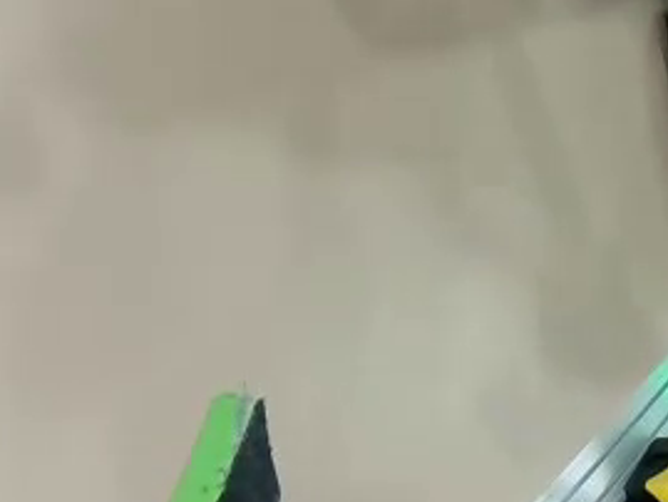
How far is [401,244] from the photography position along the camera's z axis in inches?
14.50

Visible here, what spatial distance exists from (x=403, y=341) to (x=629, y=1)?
0.323 metres

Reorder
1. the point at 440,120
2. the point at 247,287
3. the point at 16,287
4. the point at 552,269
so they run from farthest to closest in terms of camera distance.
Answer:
the point at 552,269, the point at 440,120, the point at 247,287, the point at 16,287

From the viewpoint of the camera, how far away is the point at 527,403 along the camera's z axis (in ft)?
1.386

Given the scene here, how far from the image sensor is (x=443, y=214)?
38.9 cm

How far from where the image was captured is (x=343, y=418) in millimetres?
336

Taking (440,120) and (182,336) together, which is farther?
(440,120)

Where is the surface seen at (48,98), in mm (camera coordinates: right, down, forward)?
(-87, -44, 261)

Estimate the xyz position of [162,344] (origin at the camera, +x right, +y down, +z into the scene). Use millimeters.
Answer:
(-55, 30, 283)

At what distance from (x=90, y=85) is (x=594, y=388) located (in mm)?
319

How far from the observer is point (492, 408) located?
40.1cm

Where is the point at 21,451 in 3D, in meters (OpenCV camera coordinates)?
(-0.090, 0.057, 0.244)

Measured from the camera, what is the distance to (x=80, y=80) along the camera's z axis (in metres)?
0.270

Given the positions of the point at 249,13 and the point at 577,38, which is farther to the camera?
the point at 577,38

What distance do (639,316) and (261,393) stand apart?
0.290 m

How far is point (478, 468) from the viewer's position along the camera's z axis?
0.389m

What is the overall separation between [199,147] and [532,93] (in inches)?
8.59

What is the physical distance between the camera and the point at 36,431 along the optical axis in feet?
0.815

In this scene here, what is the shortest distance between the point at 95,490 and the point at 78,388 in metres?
0.031

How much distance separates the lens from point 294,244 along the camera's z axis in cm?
32.7

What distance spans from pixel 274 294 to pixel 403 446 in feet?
0.288

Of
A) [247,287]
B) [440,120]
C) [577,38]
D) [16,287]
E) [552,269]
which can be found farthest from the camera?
[577,38]

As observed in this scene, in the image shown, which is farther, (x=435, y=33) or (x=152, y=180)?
(x=435, y=33)
